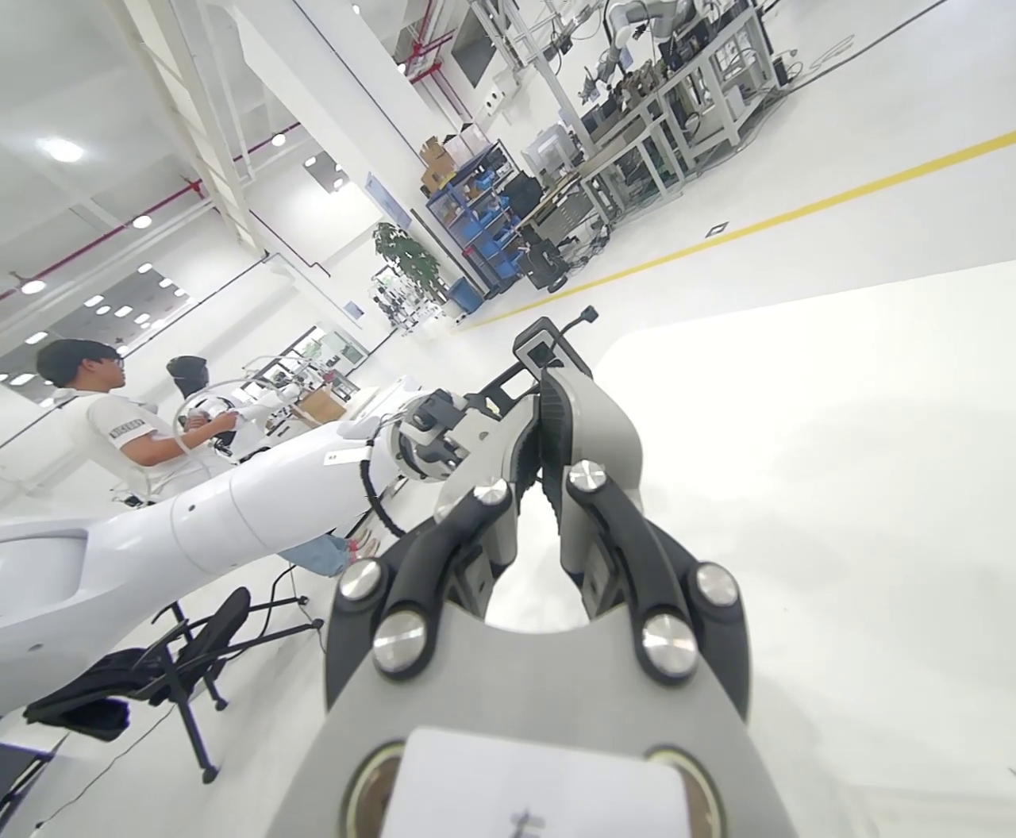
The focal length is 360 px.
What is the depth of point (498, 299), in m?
4.957
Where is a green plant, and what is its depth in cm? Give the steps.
Pixel: (393, 243)
Endpoints: (375, 228), (444, 289)
Apparent size = √((444 − 375)² + (289 − 228)²) = 92 px
Real size ≈ 132.9 cm
Distance from the camera = focal length × real size ÷ apparent size = 360 × 132.9 ÷ 92 = 520.0 cm
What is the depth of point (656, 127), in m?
3.313
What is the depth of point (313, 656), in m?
1.918
